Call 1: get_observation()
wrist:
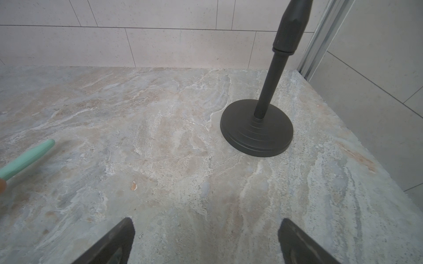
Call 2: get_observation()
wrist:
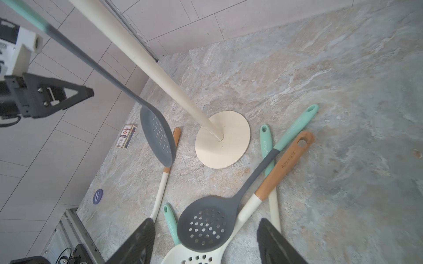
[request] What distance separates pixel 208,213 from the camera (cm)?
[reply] 29
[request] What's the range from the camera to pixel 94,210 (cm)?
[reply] 51
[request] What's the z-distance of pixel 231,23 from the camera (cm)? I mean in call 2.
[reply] 46
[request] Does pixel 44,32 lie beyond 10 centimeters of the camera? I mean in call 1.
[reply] Yes
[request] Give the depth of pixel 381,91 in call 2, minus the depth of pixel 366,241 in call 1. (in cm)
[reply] 9
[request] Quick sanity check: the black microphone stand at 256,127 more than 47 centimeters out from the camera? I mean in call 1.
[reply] No
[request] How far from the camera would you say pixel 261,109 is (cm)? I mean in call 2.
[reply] 34
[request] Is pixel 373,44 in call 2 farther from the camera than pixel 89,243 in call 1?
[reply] Yes
